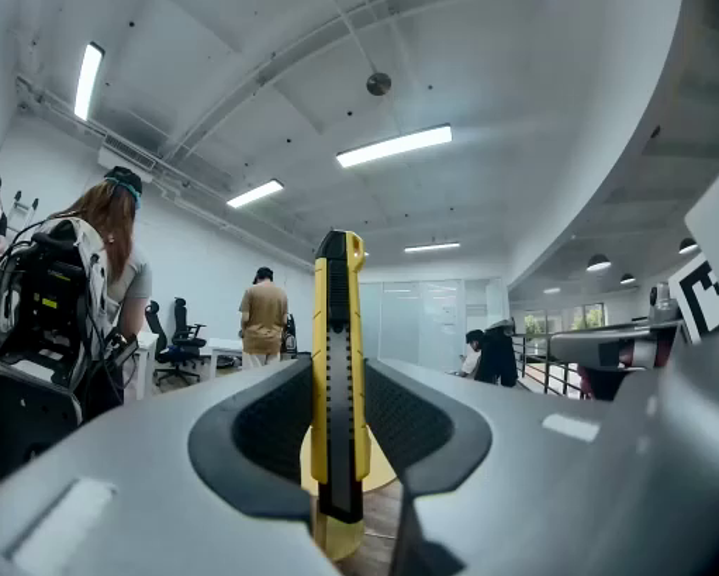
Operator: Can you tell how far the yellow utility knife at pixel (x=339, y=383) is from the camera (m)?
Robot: 0.10 metres
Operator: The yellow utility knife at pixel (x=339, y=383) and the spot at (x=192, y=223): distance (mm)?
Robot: 2766 millimetres
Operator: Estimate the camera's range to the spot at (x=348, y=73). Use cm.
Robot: 86 centimetres
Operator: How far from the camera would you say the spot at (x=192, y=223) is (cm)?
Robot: 192 centimetres
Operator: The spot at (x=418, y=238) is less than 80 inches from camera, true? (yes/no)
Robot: no
